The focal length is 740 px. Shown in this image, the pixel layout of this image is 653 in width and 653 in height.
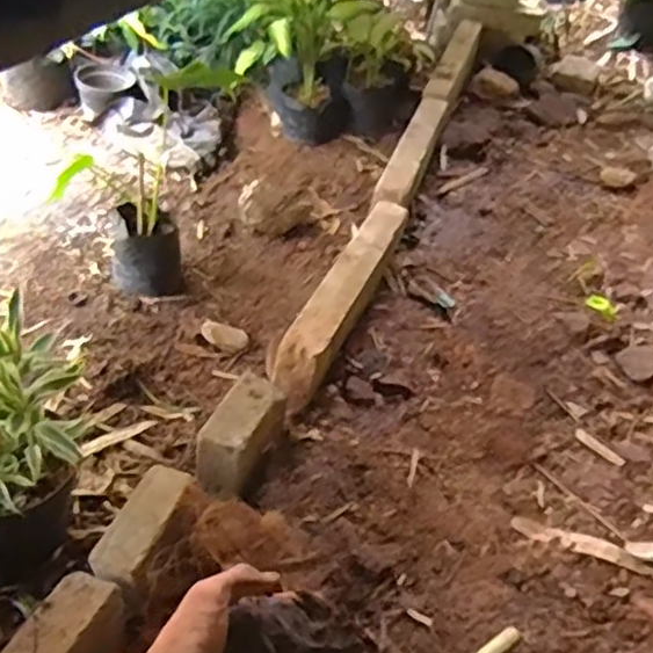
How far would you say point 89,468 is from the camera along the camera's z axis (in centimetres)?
118.0

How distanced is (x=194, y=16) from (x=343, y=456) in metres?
1.492

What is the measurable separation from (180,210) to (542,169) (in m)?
0.985

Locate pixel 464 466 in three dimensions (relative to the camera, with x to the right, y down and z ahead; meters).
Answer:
(0.228, 0.239, 1.320)

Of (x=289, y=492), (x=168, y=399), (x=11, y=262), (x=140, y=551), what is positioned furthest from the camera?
(x=11, y=262)

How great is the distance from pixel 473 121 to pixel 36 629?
186.8 cm

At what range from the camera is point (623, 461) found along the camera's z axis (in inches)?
54.04

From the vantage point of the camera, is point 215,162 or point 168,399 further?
point 215,162

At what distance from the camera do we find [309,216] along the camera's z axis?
187.3cm

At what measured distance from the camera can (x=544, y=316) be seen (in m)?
1.625

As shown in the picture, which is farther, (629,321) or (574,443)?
(629,321)

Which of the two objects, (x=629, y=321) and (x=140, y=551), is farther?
(x=629, y=321)

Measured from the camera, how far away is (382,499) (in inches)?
48.56

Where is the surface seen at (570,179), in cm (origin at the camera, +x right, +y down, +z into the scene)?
(62.9, -39.2, 205.5)

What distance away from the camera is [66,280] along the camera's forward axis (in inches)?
60.41

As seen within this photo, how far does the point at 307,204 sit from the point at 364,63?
52.5cm

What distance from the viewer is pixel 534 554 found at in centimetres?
118.8

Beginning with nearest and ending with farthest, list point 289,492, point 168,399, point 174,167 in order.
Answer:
point 289,492, point 168,399, point 174,167

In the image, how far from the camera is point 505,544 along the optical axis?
3.942 ft

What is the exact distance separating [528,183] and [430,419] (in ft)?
2.986

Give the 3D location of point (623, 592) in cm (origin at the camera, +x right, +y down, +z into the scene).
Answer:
(41.9, 38.2, 114.6)

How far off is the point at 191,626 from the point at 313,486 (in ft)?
2.652

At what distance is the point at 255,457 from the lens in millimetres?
1155
